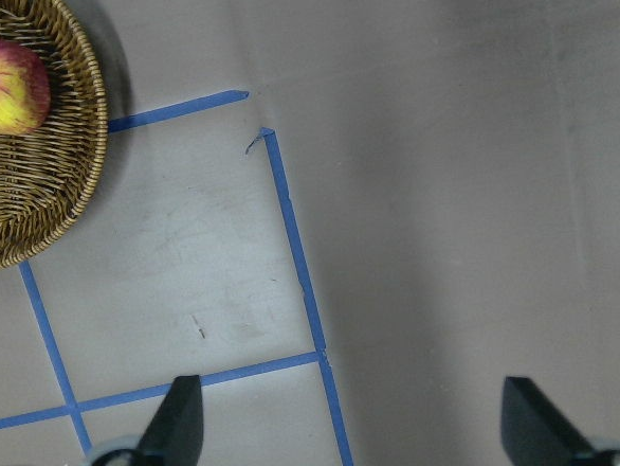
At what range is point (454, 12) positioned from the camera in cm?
38.1

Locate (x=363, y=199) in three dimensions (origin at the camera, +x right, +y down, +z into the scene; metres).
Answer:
(0.044, -0.028, 0.412)

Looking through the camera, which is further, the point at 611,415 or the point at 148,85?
the point at 611,415

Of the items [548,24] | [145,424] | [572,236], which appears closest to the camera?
[548,24]

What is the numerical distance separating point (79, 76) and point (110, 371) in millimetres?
253

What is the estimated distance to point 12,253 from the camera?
38.3cm

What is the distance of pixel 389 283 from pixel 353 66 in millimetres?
182

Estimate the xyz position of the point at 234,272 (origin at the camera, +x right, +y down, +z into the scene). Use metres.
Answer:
(-0.065, 0.034, 0.425)

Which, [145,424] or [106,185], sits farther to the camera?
[145,424]

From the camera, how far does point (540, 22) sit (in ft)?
1.25

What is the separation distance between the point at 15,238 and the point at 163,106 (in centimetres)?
16.0

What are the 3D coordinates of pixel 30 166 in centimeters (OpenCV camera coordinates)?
(-22.8, -5.4, 40.0)

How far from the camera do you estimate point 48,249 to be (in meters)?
0.42

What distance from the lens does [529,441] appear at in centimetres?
11.8

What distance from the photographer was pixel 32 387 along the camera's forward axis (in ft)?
1.47

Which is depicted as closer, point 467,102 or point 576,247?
point 467,102

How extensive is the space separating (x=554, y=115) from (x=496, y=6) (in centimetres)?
9.8

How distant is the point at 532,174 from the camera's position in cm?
40.8

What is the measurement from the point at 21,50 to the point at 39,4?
0.04m

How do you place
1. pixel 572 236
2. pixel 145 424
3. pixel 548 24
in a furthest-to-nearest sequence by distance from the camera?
1. pixel 145 424
2. pixel 572 236
3. pixel 548 24

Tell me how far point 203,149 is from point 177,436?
1.046 feet

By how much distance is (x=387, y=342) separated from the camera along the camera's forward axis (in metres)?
0.44

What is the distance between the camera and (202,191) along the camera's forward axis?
41.1 centimetres
